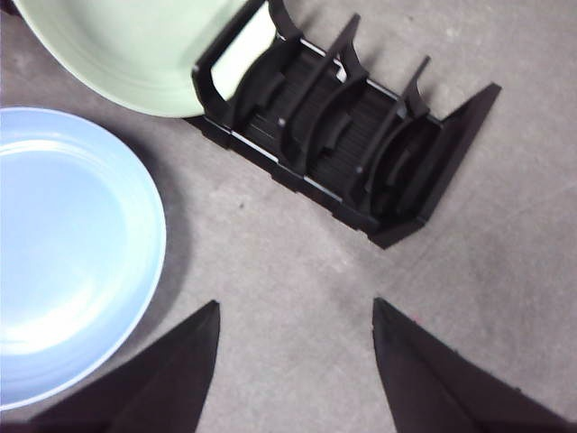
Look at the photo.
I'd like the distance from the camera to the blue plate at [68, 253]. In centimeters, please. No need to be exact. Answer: That's 29 centimeters.
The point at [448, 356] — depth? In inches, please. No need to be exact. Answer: The depth is 3 inches.
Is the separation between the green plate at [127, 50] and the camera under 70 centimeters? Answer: Yes
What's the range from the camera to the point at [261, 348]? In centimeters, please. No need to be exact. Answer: Looks like 29 centimeters.
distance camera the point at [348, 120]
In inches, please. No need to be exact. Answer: Close to 13 inches.
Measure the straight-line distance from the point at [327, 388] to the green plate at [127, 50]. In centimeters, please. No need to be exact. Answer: Somewhere around 27 centimeters.
